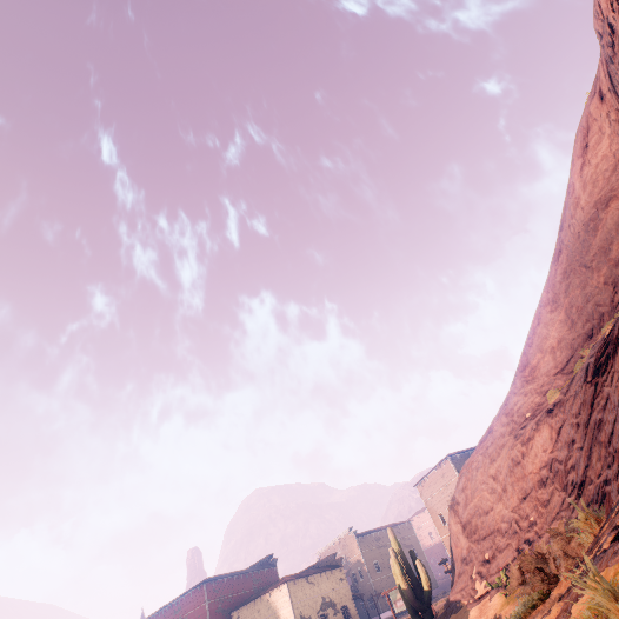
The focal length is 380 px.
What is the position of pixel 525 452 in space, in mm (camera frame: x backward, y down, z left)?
(-13334, 5318, -8013)

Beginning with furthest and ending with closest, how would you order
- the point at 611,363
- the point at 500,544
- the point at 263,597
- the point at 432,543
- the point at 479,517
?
the point at 432,543 → the point at 263,597 → the point at 479,517 → the point at 500,544 → the point at 611,363

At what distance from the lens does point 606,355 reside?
8.72m

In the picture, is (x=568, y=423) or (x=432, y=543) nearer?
(x=568, y=423)

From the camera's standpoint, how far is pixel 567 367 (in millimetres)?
13914

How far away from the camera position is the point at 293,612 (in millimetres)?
38249

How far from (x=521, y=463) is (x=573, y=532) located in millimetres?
9936

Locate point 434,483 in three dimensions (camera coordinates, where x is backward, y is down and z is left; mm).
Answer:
(-41789, 20046, -14513)

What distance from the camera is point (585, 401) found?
32.2ft

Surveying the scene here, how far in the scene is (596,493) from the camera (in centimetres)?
764

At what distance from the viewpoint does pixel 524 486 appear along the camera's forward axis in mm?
12933

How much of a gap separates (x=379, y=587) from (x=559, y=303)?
57.1m

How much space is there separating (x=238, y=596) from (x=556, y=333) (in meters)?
51.6

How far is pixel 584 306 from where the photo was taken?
13641 mm

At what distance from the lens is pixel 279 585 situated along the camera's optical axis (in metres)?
40.2

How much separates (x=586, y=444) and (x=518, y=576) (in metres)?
5.79

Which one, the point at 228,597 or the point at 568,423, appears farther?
the point at 228,597

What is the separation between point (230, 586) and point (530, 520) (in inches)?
1922

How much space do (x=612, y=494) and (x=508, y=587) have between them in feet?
11.5

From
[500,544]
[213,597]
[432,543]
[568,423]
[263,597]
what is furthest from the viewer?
[432,543]

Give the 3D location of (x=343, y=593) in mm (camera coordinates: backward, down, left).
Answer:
(-43973, 34470, -4188)

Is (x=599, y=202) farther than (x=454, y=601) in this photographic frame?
No

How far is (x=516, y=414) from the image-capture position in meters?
16.1
